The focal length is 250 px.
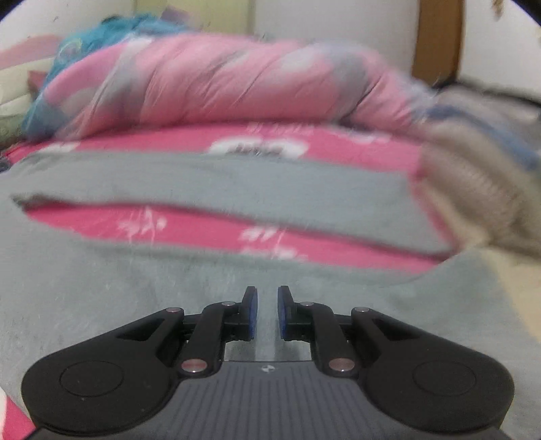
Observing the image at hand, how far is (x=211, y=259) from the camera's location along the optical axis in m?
0.23

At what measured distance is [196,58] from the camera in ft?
1.57

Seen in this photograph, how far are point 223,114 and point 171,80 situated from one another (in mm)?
155

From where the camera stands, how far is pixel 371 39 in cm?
172.9

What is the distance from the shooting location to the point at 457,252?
0.26 m

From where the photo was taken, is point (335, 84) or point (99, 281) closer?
point (99, 281)

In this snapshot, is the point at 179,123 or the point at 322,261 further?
the point at 179,123

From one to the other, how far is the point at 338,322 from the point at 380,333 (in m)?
0.02

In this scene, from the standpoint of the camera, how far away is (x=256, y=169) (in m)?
0.41

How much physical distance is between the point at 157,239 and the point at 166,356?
20.9 cm

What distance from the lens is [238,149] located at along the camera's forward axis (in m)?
0.47

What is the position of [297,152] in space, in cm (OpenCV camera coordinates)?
(5.2, -16.1, 48.2)

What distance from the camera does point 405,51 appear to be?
1.68 meters

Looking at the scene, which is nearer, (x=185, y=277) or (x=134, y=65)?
(x=185, y=277)

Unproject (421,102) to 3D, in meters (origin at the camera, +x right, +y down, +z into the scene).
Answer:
(0.497, -0.434, 0.643)

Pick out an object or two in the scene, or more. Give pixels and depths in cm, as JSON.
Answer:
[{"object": "ribbed knit garment", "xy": [480, 196], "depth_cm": 23.1}, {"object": "sweatpants", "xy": [135, 304], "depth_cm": 18.4}]

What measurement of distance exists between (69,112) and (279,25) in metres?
2.09

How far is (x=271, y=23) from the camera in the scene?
1.69 m
